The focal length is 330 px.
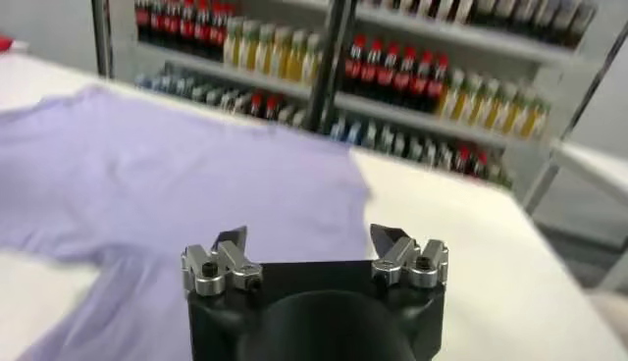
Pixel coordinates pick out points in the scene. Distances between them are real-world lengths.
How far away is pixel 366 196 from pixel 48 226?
0.31 m

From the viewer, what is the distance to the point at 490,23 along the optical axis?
1.22m

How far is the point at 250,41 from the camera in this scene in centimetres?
127.1

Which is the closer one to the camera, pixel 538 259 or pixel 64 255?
pixel 64 255

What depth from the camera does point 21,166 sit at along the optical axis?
33.8 centimetres

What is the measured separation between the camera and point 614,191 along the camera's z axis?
2.339 feet

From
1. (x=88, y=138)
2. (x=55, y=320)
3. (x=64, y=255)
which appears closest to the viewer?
(x=55, y=320)

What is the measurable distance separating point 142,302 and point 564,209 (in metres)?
2.15

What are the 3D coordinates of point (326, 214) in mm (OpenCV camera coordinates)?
(9, 33, 352)

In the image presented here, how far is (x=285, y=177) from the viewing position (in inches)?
15.67

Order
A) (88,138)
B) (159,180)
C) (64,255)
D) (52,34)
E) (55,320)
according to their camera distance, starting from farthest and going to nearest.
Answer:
(52,34), (88,138), (159,180), (64,255), (55,320)

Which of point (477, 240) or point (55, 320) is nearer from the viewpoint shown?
point (55, 320)

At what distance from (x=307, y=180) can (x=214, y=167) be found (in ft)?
0.37

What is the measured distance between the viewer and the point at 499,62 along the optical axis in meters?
1.32

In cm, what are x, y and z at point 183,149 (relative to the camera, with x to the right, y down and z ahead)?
(-17.1, -4.4, 41.2)

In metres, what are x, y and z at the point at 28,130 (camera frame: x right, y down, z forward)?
(-0.355, -0.065, 0.396)

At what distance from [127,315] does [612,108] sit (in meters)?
2.17

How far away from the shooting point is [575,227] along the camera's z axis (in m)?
1.80

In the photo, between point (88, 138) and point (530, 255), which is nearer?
point (530, 255)

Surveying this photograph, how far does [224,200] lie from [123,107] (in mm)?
270

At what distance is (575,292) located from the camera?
0.31m

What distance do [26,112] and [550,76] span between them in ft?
5.35

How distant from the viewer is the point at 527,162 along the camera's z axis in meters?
1.46
